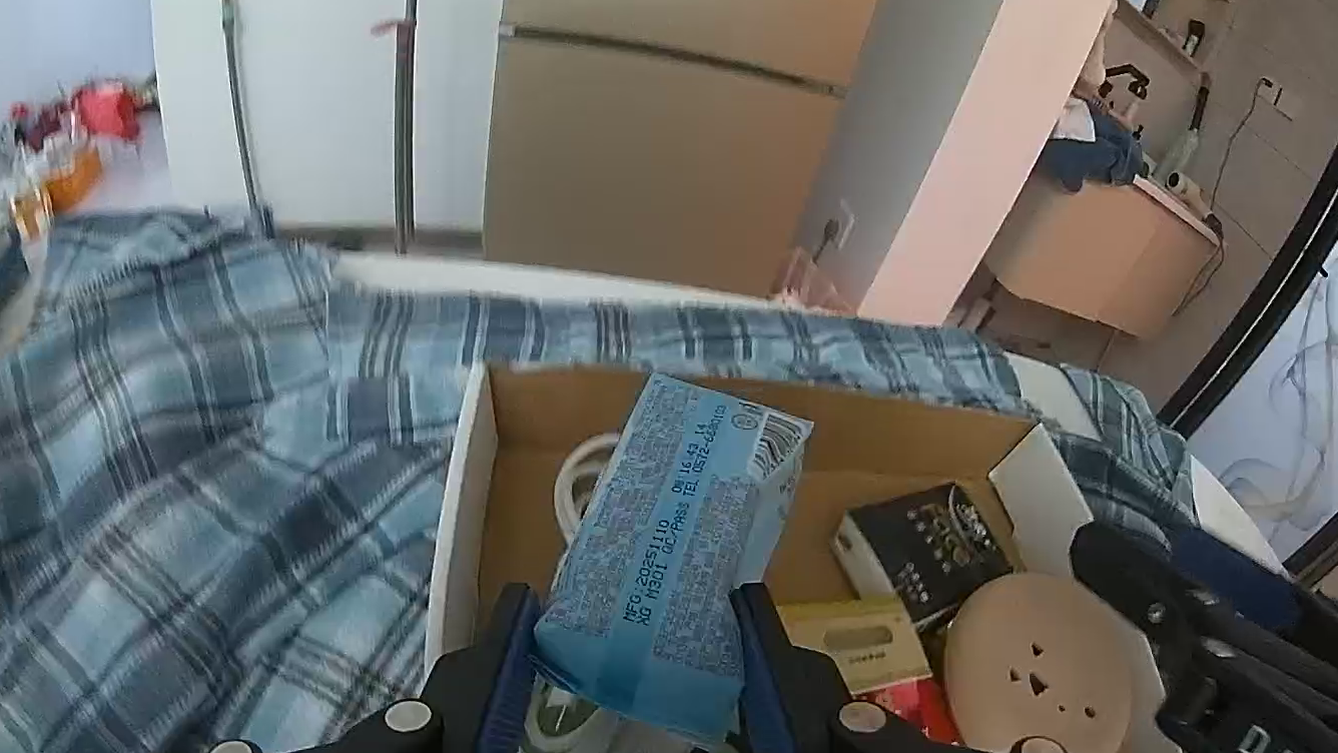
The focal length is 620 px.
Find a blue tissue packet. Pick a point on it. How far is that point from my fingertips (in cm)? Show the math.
Where the fingertips would meet: pixel (633, 601), depth ≈ 13.1 cm
Blue tissue packet: pixel (687, 513), depth ≈ 12.5 cm
Forward = object depth - fingertip depth = 12.5 - 13.1 = -0.6 cm
Right of the fingertips ≈ 1.1 cm
Down from the fingertips ≈ -2.0 cm
Straight-line distance = √(forward² + right² + down²) = √((-0.6)² + 1.1² + (-2.0)²) = 2.4 cm
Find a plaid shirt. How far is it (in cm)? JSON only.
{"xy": [164, 531], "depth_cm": 14.7}
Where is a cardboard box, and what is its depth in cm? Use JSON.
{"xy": [876, 445], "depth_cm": 23.5}
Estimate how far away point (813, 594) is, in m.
0.204
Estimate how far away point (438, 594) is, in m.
0.135
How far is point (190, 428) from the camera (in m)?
0.176
